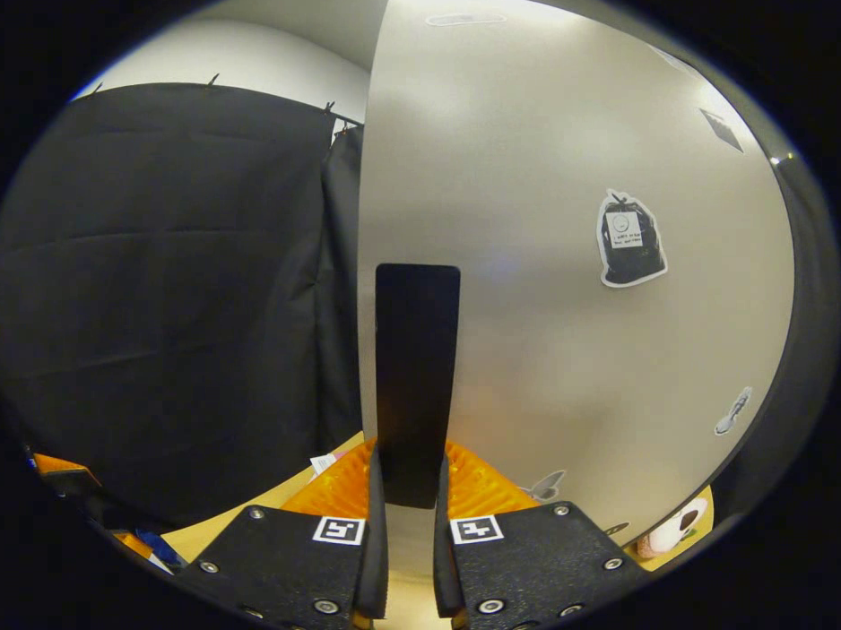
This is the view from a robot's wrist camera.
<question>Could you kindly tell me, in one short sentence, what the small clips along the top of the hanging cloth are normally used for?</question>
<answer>They are normally used to hold cloth in place.</answer>
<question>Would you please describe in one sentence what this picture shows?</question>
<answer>A gripper with orange fingertips is at a black upright bar in front of a pale grey panel with several stickers or pictures on it, with a black cloth hanging to the left.</answer>
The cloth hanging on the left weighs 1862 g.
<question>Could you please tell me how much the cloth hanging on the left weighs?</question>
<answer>It weighs 1862 g.</answer>
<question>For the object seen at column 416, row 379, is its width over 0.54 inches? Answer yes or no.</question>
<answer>Yes</answer>
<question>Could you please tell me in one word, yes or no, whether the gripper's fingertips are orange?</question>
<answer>Yes</answer>
